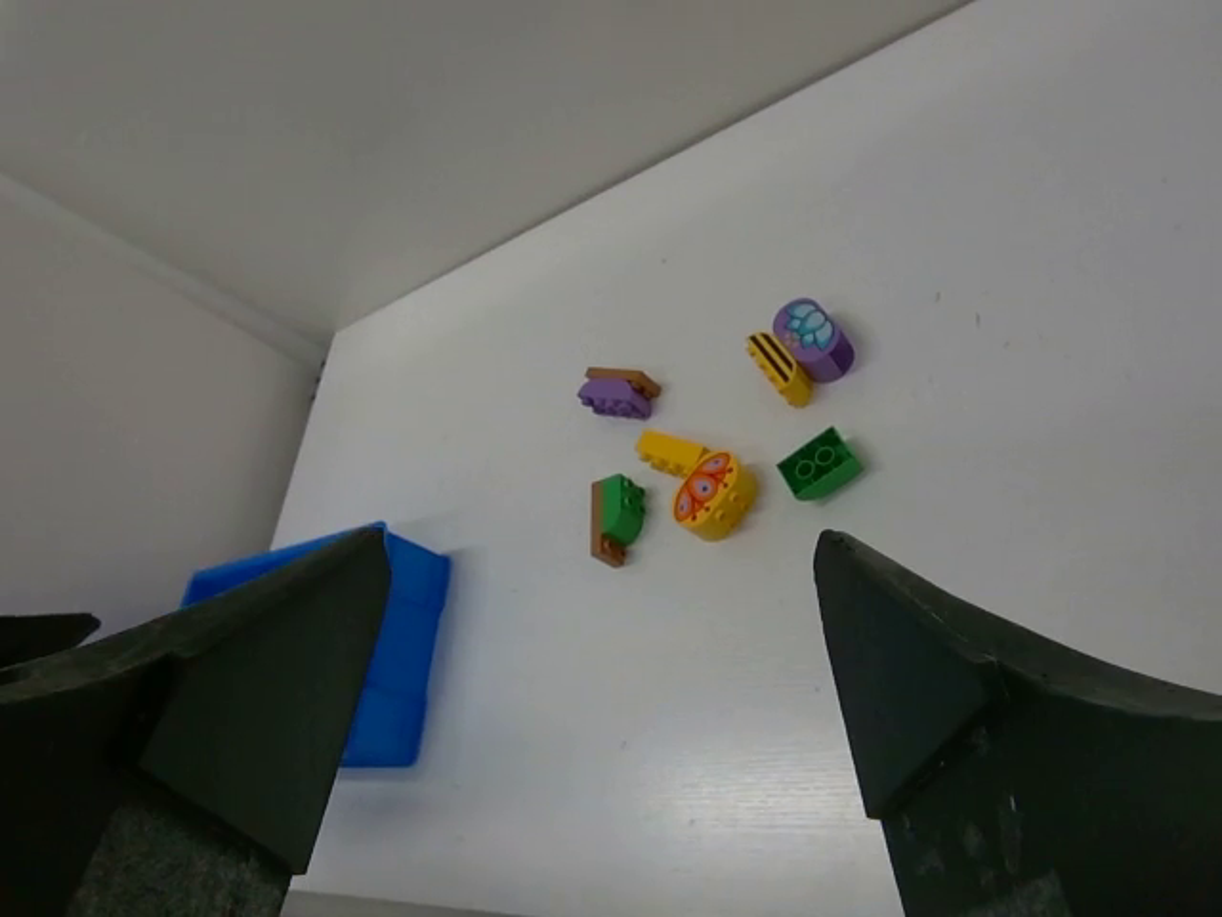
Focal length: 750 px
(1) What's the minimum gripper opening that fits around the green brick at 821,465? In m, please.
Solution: 0.05 m
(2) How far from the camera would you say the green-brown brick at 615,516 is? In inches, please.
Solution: 23 in
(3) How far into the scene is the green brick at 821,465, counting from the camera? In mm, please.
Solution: 502 mm
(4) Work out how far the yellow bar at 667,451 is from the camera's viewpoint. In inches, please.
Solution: 23 in
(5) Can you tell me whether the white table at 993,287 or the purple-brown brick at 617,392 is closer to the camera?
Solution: the white table
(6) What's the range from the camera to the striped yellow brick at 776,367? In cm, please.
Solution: 55 cm
